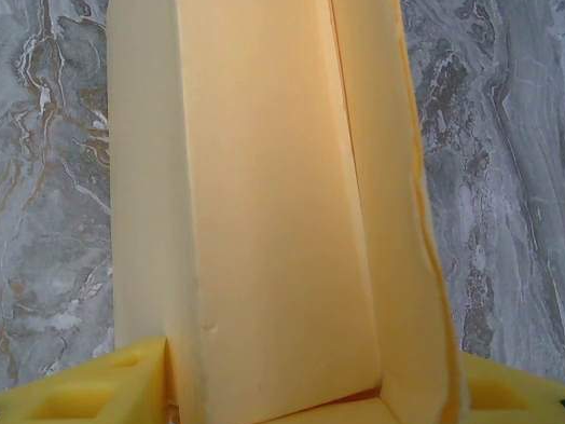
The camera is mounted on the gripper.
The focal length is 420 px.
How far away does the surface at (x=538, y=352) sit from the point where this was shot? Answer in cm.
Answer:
I'd say 28.8 cm.
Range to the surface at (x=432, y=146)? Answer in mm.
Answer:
The camera is 276 mm from the surface at (x=432, y=146).
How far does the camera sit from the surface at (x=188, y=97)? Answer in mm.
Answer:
Its depth is about 80 mm.
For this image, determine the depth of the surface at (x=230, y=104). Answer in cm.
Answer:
8.3 cm.
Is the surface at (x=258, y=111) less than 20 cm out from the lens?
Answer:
Yes
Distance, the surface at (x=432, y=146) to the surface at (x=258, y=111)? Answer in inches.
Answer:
Straight line: 8.6 in.
